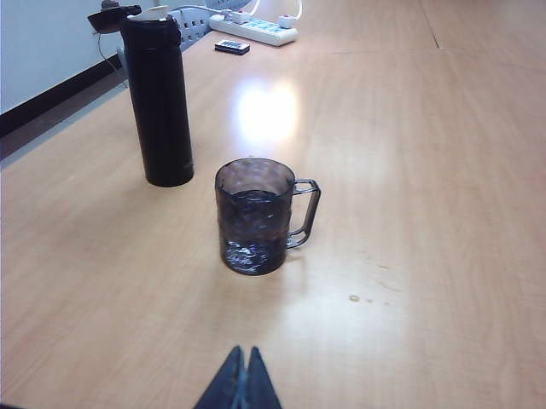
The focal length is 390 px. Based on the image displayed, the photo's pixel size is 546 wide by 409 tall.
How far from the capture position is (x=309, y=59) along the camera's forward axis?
3.393 feet

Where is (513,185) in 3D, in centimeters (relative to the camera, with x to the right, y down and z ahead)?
(33.9, -2.7, 56.4)

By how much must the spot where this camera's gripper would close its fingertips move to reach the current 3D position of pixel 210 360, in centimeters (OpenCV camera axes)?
(-4.7, 8.4, 21.0)

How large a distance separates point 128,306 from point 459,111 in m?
0.712

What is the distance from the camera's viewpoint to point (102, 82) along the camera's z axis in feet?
9.543

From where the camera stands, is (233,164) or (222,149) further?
(222,149)

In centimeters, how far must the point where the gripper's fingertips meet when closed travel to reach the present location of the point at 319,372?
22.9

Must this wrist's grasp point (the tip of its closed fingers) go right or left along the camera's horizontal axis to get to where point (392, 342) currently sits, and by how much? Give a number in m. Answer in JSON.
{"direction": "right", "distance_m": 0.109}

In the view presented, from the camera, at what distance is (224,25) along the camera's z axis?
3.890 feet

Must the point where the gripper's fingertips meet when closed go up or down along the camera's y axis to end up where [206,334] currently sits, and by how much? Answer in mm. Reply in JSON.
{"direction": "down", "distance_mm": 69}

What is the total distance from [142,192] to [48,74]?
244.9 cm

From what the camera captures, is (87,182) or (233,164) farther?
(87,182)

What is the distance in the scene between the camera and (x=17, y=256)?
40.7 centimetres

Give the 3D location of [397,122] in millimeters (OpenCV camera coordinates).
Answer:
(223, -153, 727)

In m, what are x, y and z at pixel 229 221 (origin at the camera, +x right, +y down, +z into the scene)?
(-0.046, 0.016, 0.365)

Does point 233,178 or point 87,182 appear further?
point 87,182

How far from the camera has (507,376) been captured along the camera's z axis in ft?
1.051

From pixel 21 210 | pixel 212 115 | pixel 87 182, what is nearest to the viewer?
pixel 21 210

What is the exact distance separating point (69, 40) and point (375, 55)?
2.332 metres

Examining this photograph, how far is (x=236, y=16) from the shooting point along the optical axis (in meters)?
1.185

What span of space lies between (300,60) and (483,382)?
88.9 cm

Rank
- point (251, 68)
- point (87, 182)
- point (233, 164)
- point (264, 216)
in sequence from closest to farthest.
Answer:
point (264, 216) → point (233, 164) → point (87, 182) → point (251, 68)

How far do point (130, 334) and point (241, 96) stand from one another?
0.573 metres

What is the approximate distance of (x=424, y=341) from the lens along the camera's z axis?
1.130 ft

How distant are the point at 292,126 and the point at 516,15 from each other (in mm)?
1502

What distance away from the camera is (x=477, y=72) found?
0.999 metres

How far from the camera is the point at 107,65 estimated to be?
9.761ft
